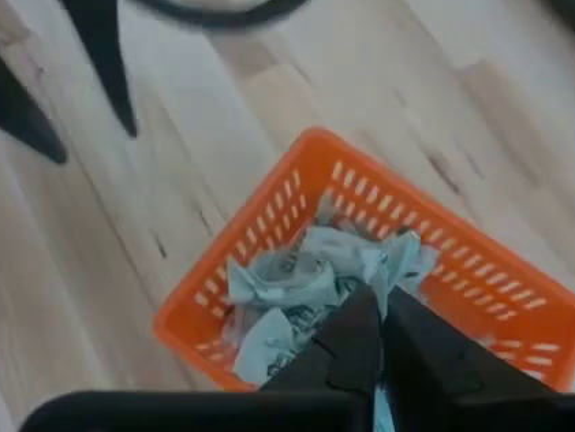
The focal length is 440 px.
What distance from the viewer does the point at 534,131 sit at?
0.880 ft

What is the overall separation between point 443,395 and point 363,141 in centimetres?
21.9

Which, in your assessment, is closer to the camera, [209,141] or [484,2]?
[209,141]

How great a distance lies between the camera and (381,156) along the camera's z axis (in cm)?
26.2

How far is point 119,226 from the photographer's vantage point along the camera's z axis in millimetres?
248

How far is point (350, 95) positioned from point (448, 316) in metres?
0.145

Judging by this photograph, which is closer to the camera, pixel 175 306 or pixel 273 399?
pixel 273 399

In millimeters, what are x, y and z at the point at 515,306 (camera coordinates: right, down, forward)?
(112, 44, 206)

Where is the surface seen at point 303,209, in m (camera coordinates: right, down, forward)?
(0.009, -0.003, 0.235)

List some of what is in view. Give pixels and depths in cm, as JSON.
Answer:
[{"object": "tray", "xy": [496, 294], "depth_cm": 20.8}]

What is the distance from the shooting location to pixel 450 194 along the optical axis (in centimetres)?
25.5

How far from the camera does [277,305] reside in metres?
0.200

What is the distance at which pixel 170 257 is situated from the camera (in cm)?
24.3

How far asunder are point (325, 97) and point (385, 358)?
0.694 ft

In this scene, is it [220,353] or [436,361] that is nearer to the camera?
[436,361]

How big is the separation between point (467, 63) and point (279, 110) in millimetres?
129

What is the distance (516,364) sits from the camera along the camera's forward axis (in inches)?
7.80

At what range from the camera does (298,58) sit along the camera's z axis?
0.284m
